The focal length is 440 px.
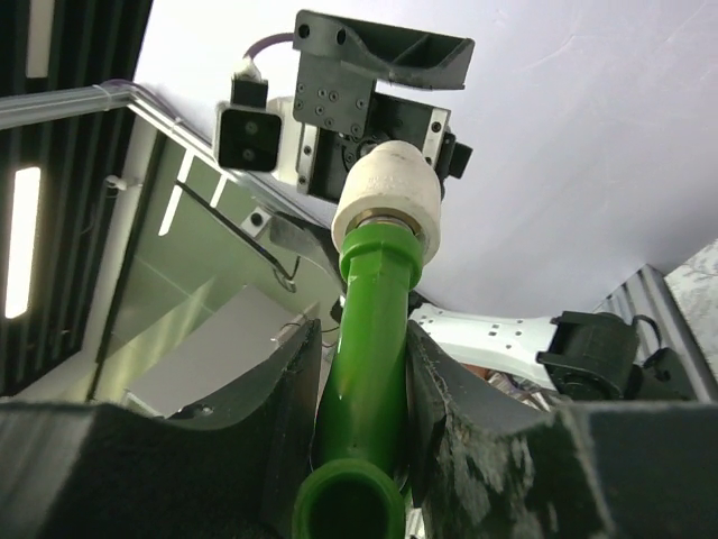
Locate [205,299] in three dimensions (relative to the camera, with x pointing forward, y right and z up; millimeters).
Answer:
(3240, -1161, -182)

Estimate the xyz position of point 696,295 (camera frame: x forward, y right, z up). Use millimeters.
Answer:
(533, 409, -26)

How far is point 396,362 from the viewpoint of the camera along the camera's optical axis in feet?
0.365

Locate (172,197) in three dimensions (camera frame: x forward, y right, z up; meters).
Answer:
(2.882, -1.258, 0.511)

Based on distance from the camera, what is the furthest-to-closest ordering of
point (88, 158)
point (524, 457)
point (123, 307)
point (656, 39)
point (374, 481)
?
point (123, 307)
point (88, 158)
point (656, 39)
point (374, 481)
point (524, 457)

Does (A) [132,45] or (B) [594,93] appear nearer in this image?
(B) [594,93]

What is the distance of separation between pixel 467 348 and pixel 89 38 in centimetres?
231.9

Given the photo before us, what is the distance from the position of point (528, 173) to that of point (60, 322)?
3.672 meters

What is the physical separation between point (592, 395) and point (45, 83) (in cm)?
240.8

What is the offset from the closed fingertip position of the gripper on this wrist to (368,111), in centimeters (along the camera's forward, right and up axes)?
(10.6, 0.4, 11.3)

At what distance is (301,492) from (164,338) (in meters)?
3.946

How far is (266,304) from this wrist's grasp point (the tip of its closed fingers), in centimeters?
274.0

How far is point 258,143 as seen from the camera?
295 millimetres

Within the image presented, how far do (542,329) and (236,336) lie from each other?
7.640 ft

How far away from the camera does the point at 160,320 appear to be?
11.596 feet

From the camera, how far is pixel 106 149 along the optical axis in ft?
8.419

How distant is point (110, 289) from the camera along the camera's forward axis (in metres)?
3.386

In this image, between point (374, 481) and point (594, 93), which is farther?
point (594, 93)

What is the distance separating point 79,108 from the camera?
0.726m

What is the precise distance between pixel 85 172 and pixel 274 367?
2.906 meters

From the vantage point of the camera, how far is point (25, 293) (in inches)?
103.31

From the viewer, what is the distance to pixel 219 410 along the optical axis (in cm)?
7.3

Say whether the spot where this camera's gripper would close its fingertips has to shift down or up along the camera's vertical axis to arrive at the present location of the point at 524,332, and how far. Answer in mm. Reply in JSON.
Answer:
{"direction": "down", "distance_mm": 43}

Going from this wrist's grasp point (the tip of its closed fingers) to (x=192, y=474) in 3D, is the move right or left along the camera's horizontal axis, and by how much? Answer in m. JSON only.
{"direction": "left", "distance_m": 0.016}

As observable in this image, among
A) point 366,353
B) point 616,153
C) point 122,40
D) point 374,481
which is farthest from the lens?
point 122,40

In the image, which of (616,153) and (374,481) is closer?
(374,481)

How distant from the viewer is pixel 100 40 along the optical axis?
6.895 feet
